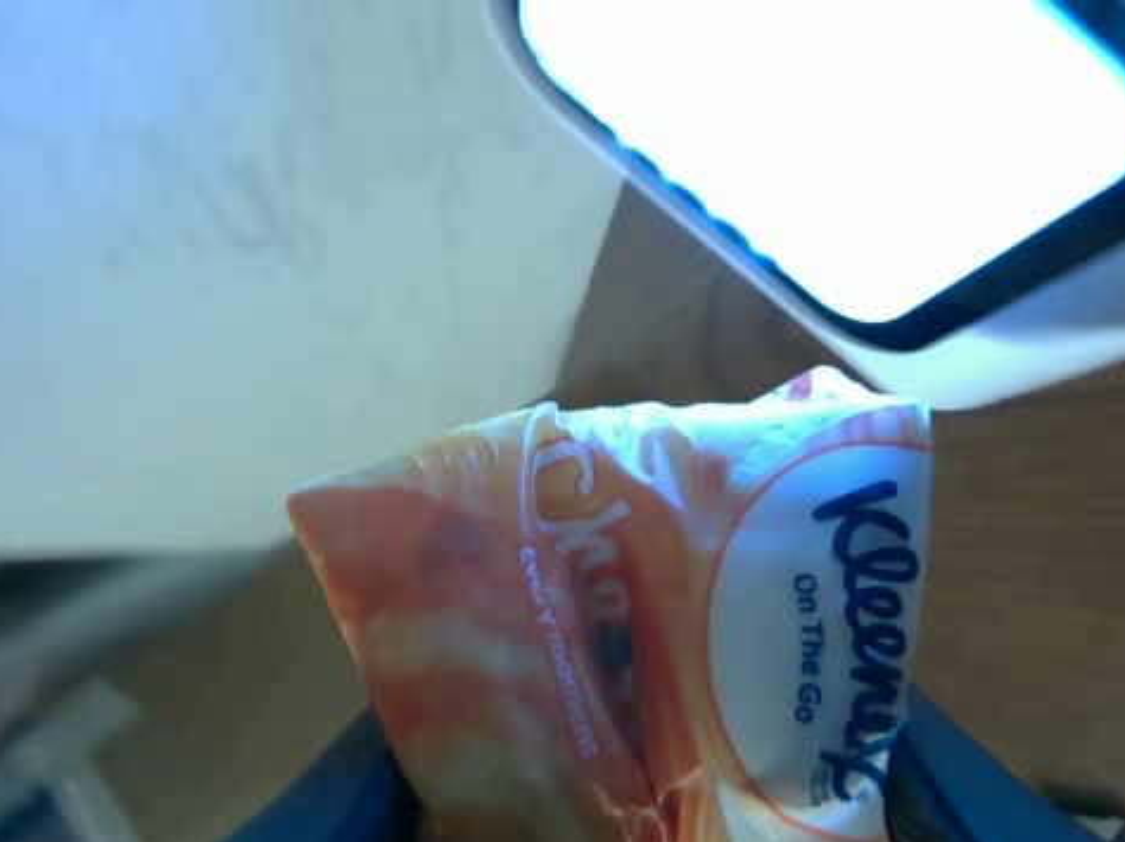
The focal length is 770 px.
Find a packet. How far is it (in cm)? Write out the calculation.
Pixel: (623, 577)
Edge pixels: (333, 610), (917, 610)
Apparent size = 917 - 333 = 584 px
Actual size ≈ 5.1 cm
Distance from the camera = focal length · actual size / apparent size = 770 · 5.1 / 584 = 6.7 cm
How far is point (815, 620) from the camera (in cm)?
6.6
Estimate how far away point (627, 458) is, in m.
0.068
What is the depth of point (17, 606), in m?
0.597
